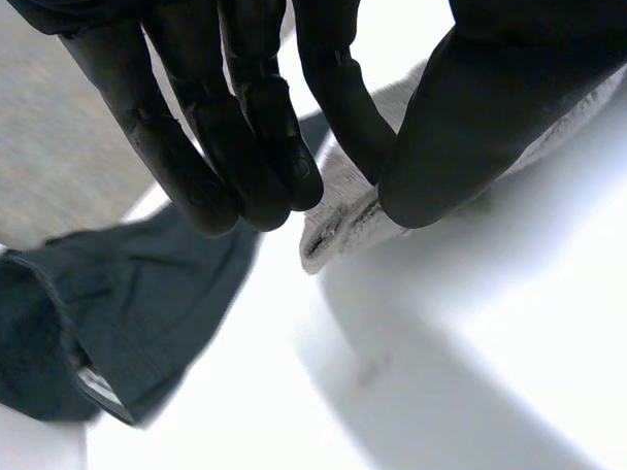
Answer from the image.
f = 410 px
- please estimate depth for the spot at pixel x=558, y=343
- 212mm.
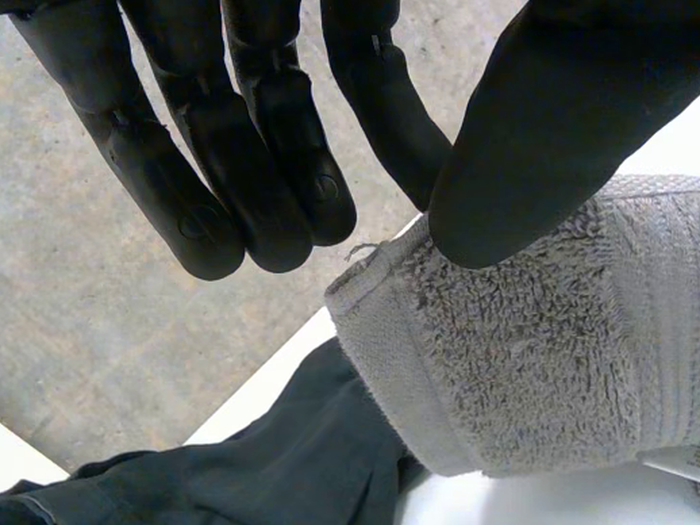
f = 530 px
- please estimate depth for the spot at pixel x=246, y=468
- 378mm.
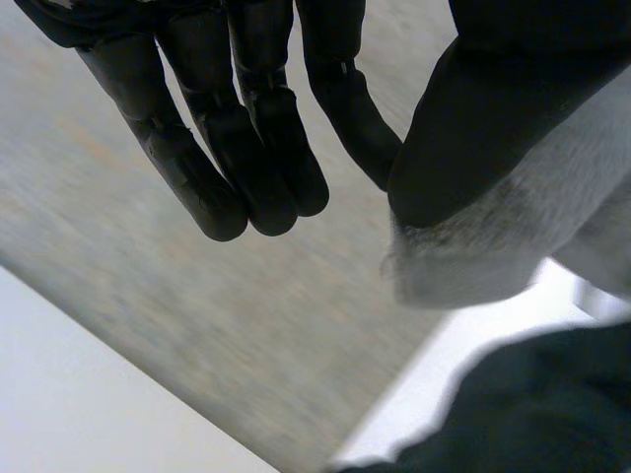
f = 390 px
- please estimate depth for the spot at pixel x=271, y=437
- 623mm.
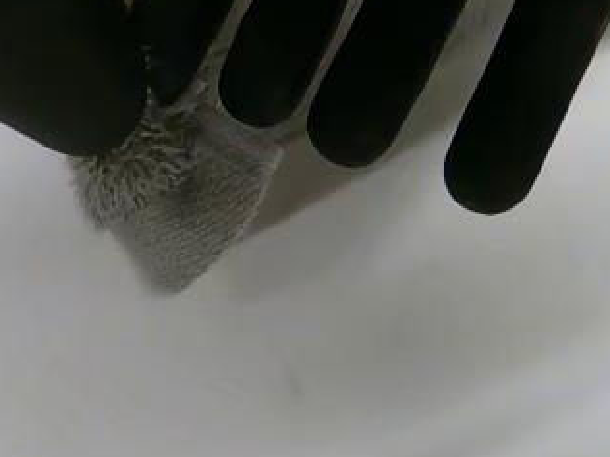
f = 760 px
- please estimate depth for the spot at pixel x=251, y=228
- 227mm.
